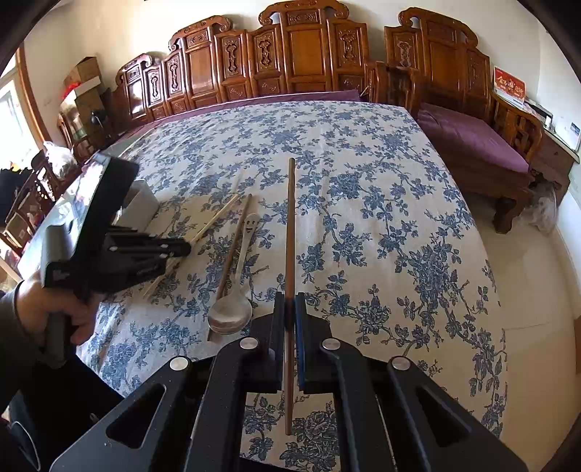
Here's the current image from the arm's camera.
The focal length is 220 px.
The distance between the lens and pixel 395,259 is 22.3 centimetres.
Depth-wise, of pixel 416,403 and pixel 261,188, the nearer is pixel 416,403.
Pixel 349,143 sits 38.9 centimetres from the camera.
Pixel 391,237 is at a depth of 24.1 centimetres.
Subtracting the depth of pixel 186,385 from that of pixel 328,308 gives 14.3 centimetres.
